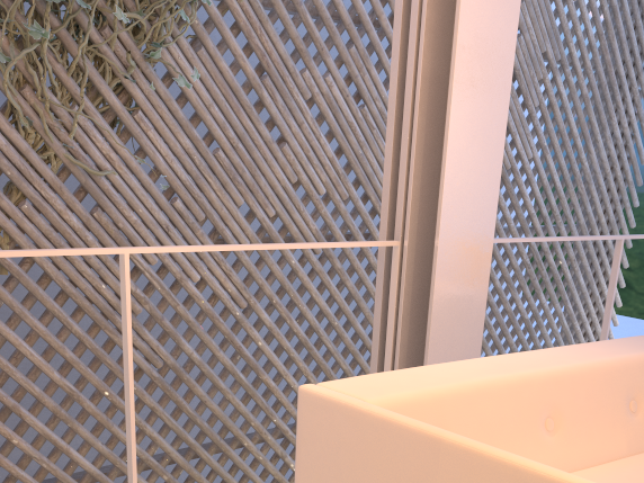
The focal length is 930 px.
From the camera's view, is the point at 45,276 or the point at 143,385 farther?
the point at 143,385

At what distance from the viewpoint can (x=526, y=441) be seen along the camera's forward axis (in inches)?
52.7

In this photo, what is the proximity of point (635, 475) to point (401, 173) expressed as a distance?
2.39 feet

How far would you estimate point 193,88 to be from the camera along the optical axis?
330 cm

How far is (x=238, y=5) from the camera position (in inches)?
134

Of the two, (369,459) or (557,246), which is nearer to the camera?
(369,459)

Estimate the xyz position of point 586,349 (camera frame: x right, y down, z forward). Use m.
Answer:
(0.44, 0.18, 1.58)

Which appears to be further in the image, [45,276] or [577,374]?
[45,276]

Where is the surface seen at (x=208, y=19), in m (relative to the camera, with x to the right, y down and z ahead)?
(-0.37, -0.68, 3.41)

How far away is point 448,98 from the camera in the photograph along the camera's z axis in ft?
5.68

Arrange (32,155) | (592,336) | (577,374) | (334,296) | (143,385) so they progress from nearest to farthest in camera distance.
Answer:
(577,374) → (32,155) → (334,296) → (143,385) → (592,336)

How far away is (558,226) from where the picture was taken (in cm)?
503

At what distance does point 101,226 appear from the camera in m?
3.10

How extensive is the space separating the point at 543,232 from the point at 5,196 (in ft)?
9.81

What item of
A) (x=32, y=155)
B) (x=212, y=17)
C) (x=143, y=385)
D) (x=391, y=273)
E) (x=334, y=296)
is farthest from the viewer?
(x=143, y=385)

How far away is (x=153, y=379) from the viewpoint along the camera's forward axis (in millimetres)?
3254

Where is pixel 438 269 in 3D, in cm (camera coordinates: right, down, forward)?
(21, 5, 175)

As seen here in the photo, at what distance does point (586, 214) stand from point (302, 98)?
2.27 meters

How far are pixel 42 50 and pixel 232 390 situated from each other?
1340 mm

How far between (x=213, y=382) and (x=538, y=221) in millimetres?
2139

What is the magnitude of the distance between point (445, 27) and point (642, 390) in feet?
2.36

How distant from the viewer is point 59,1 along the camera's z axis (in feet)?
9.39

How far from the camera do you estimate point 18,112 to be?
9.35 feet
